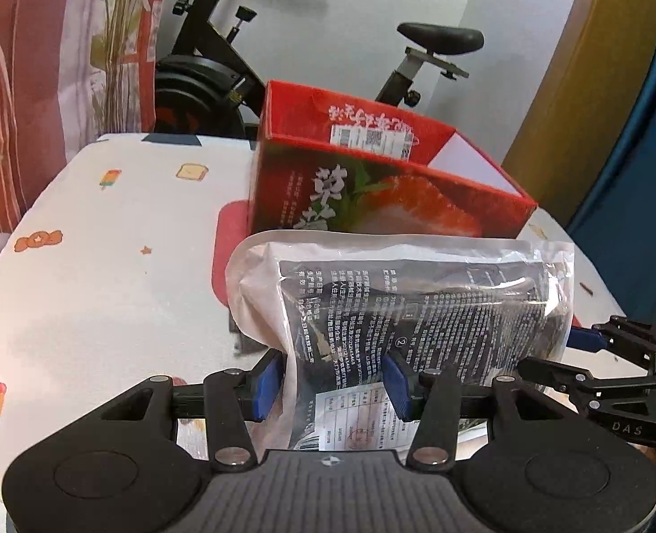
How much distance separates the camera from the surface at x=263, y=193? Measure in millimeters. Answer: 279 millimeters
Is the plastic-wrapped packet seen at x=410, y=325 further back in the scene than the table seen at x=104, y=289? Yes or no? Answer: No
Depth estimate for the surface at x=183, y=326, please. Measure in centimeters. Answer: 25.0 centimeters
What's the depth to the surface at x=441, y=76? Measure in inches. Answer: 41.8 inches
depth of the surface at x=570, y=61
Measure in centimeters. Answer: 50.1 centimeters
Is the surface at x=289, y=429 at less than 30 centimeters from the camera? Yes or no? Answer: Yes
